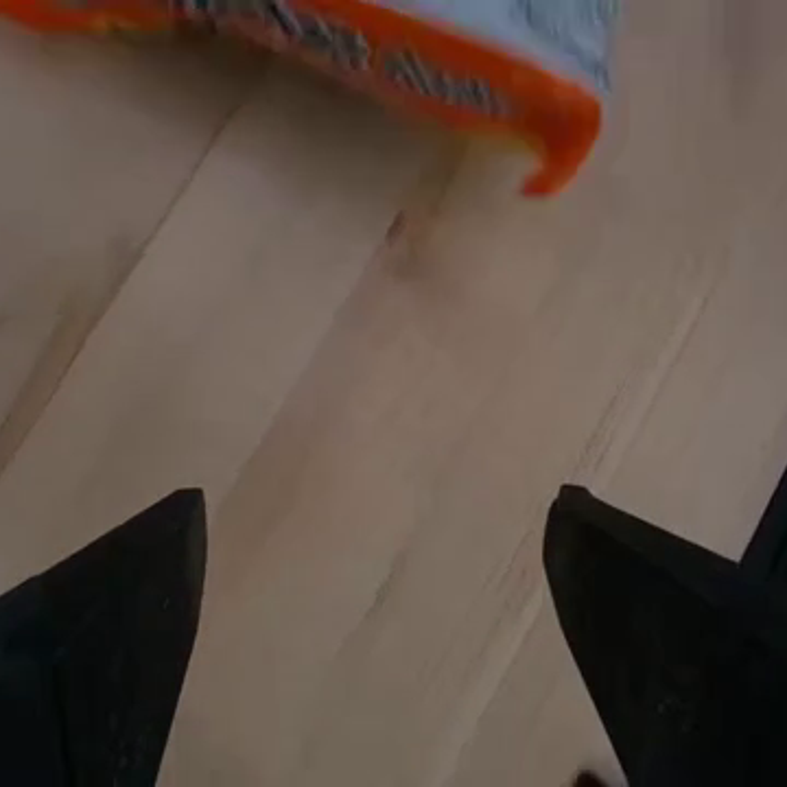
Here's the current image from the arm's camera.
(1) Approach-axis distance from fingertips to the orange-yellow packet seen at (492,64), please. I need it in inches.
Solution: Estimated 2.1 inches.
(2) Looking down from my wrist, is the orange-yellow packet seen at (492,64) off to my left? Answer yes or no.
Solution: no
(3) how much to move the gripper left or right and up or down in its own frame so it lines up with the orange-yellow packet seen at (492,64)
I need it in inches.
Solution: It's 0.9 inches to the right and 2.8 inches up in the gripper's frame.
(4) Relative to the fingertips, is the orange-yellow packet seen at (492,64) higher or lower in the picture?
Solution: In the picture, the orange-yellow packet seen at (492,64) appears higher than the fingertips.
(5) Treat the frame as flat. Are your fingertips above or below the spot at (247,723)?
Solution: In the frame, the fingertips are above the spot at (247,723).
